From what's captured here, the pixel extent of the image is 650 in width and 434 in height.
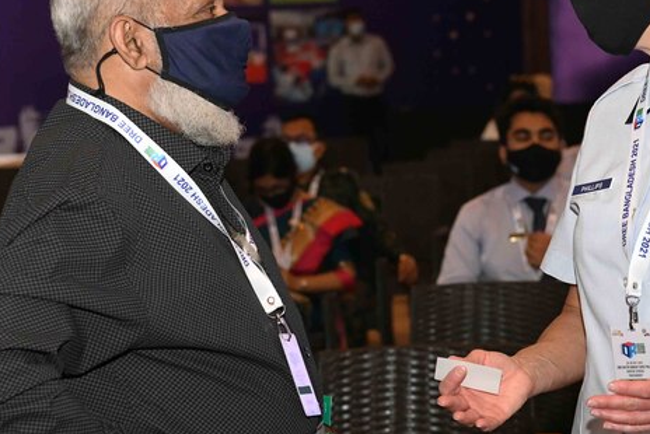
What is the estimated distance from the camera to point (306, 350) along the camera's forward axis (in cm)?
223

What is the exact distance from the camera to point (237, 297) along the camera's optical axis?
6.90 ft

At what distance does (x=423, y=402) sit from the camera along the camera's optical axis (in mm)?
3702

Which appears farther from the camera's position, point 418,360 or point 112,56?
point 418,360

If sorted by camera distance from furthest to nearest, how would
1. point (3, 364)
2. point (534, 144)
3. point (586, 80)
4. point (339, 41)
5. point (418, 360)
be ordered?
point (339, 41), point (586, 80), point (534, 144), point (418, 360), point (3, 364)

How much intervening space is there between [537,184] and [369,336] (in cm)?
104

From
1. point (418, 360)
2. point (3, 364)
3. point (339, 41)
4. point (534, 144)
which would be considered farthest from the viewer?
point (339, 41)

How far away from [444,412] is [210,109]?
1652 millimetres

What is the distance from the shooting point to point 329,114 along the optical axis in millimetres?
15979

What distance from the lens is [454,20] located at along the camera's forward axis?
55.5ft

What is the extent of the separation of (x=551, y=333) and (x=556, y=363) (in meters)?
0.07

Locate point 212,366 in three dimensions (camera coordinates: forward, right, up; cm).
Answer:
(208, -15, -21)

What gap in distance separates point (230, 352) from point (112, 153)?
12.5 inches

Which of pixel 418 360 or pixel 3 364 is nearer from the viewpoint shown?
pixel 3 364

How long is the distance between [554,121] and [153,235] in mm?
4064

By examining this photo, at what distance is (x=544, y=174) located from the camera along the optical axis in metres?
5.85

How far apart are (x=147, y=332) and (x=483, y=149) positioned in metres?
7.95

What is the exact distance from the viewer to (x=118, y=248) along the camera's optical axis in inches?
79.5

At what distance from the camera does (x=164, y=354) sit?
2.07 metres

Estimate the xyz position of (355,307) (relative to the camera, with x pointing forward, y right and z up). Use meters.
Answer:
(6.22, 0.12, -0.37)

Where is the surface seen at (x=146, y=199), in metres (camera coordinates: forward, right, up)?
(2.07, -0.24, 0.02)

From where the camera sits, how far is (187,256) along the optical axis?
6.81 feet

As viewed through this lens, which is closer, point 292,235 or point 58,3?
point 58,3
